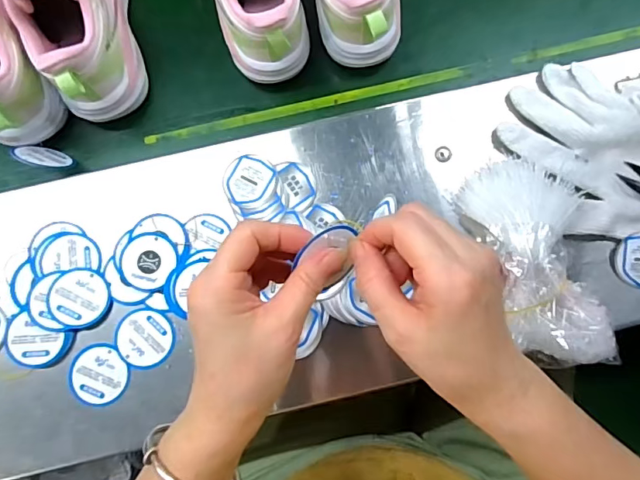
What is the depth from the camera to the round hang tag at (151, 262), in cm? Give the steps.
Opposite edges: (117, 262), (178, 262)
Actual size parallel to the image plane ≈ 5.2 cm
Size in the image = 178 - 117 = 61 px
Focal length ≈ 490 px
Distance from the camera = focal length · actual size / size in the image = 490 · 5.2 / 61 = 41.8 cm
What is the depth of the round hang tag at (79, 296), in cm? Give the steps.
Opposite edges: (47, 300), (111, 300)
Actual size parallel to the image plane ≈ 5.4 cm
Size in the image = 111 - 47 = 64 px
Distance from the camera = focal length · actual size / size in the image = 490 · 5.4 / 64 = 41.3 cm
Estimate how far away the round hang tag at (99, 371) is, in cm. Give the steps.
Opposite edges: (99, 343), (99, 407)
Actual size parallel to the image plane ≈ 5.2 cm
Size in the image = 407 - 343 = 64 px
Distance from the camera = focal length · actual size / size in the image = 490 · 5.2 / 64 = 39.8 cm
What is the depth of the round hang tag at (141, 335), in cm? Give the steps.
Opposite edges: (114, 339), (175, 339)
Actual size parallel to the image plane ≈ 5.1 cm
Size in the image = 175 - 114 = 61 px
Distance from the camera = focal length · actual size / size in the image = 490 · 5.1 / 61 = 41.0 cm
